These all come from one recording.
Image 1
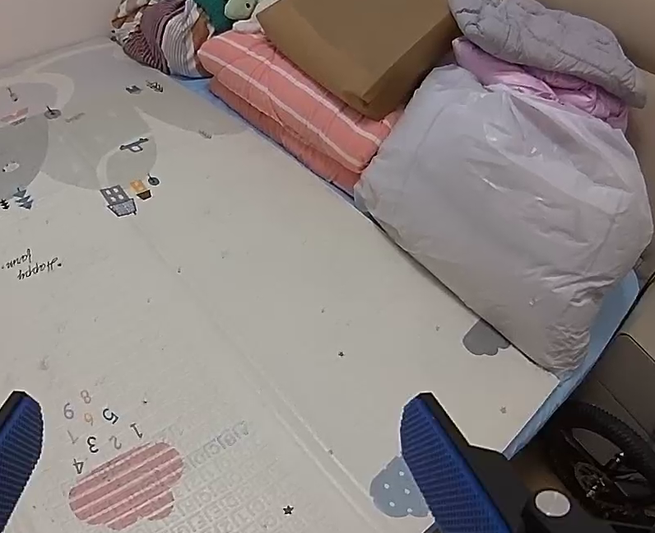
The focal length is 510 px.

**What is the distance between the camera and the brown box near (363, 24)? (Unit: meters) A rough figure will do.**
0.93 m.

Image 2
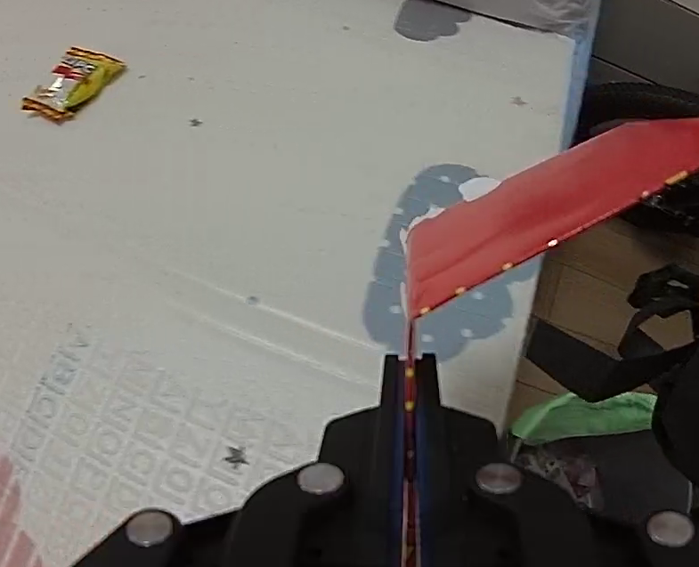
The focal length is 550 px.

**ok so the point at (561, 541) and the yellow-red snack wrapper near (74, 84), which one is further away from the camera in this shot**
The yellow-red snack wrapper near (74, 84).

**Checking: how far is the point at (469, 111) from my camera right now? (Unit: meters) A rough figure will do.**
0.43 m.

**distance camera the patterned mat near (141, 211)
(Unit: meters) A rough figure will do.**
0.37 m.

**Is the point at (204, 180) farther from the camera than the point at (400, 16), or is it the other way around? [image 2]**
The point at (400, 16).

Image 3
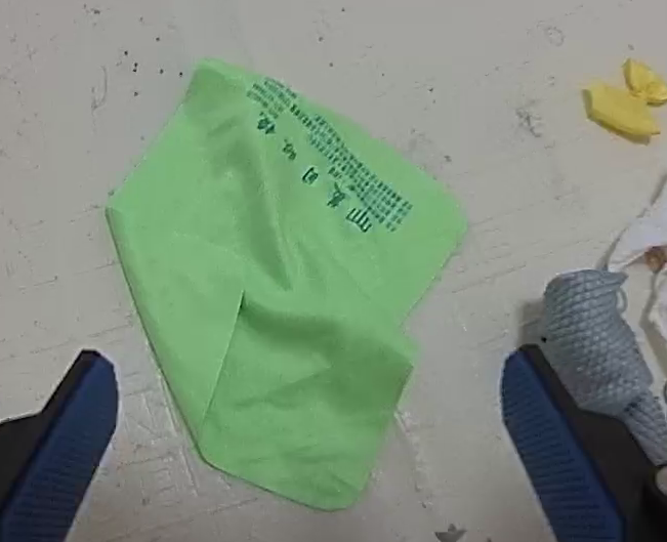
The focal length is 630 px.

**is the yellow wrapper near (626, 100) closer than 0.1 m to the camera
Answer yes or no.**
No.

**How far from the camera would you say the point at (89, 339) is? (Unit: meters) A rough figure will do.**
0.22 m.

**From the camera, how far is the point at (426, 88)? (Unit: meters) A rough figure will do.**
0.29 m.

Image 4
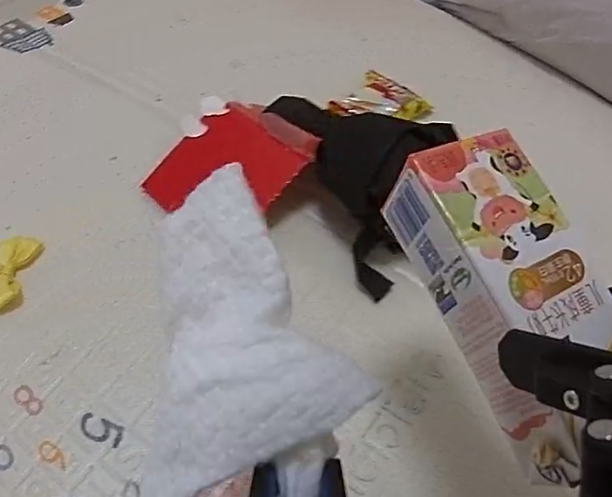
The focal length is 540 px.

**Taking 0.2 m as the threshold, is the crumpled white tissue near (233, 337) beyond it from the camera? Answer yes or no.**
No.

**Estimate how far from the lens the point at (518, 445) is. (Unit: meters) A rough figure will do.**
0.17 m.

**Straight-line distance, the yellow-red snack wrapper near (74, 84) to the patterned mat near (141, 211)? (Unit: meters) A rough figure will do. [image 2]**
0.15 m.

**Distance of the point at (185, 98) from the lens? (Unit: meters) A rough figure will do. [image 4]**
0.44 m.

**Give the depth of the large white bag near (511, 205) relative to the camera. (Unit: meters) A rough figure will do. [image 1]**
0.75 m.

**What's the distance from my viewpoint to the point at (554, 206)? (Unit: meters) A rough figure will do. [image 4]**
0.18 m.

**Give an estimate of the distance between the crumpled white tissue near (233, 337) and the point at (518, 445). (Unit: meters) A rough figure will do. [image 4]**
0.12 m.

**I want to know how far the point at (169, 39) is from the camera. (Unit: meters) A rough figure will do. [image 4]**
0.51 m.

